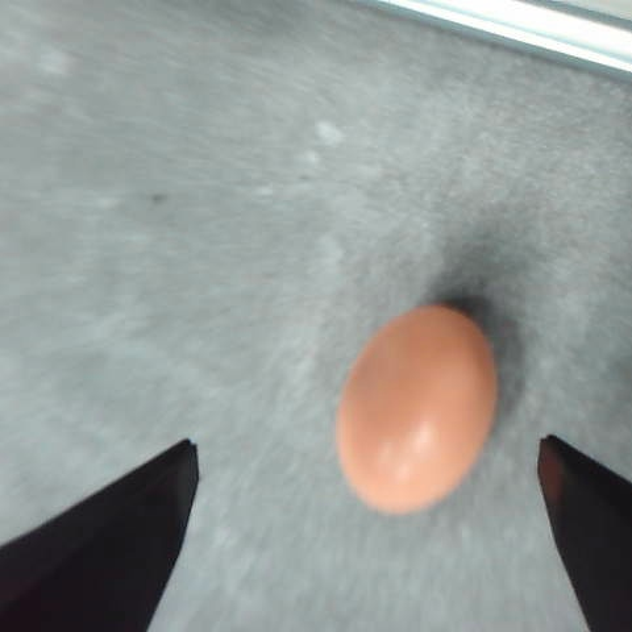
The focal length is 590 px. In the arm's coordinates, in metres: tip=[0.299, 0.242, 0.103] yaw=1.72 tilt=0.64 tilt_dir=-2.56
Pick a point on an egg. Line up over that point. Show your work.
Egg: at (419, 410)
Where the gripper would land: (409, 453)
Error right in the picture ≈ 0.003 m
Error up in the picture ≈ 0.011 m
Picture right, in the arm's axes = (cos(yaw), sin(yaw)) = (cos(1.72), sin(1.72)) = (-0.149, 0.989)
Picture up, in the arm's axes = (-sin(yaw), cos(yaw)) = (-0.989, -0.149)
Move = error right * picture right + error up * picture up = 0.003 * (-0.149, 0.989) + 0.011 * (-0.989, -0.149) = (-0.011, 0.001) m
New position = tip + move = (0.299, 0.242) + (-0.011, 0.001) = (0.288, 0.243) m
Distance to move = sqrt((-0.011)^2 + 0.001^2) = 0.011 m
Lined up before moving (within 0.02 m)? 0.011 < 0.02, so yes
